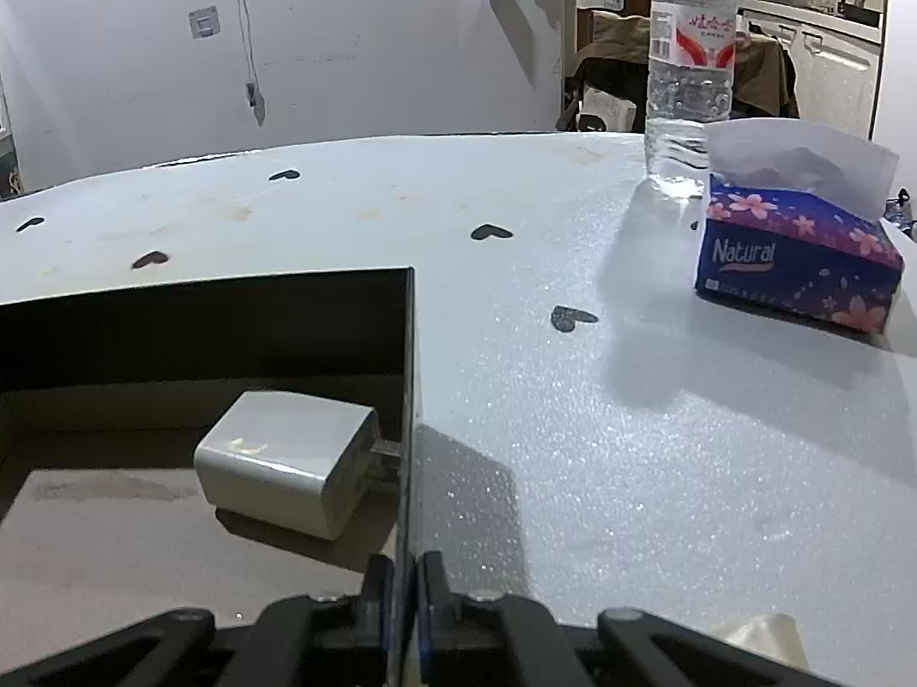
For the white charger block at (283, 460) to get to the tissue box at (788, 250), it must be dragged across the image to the right.
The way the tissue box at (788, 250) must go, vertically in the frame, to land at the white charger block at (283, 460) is down.
